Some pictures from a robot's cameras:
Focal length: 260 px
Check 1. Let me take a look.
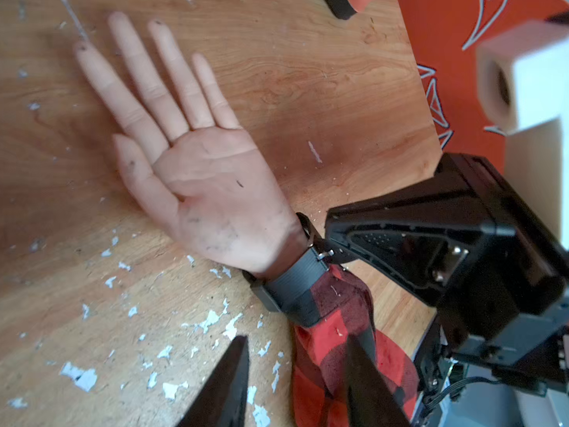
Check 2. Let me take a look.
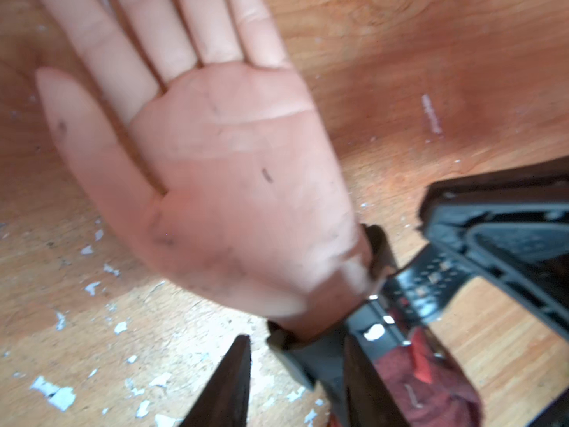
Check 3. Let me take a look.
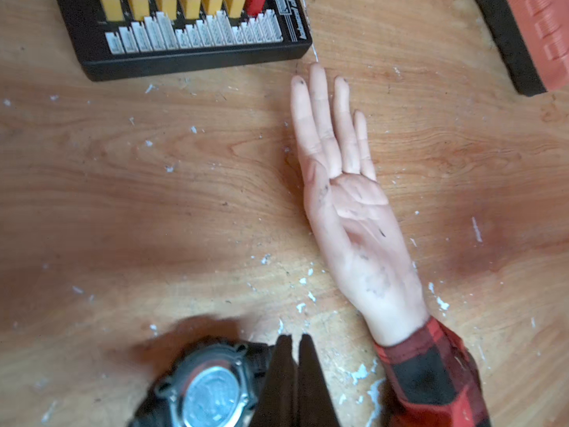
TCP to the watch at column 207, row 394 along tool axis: 17 millimeters
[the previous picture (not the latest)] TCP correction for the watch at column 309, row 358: right: 6 millimeters and down: 12 millimeters
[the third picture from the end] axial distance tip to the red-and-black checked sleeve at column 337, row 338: 67 millimeters
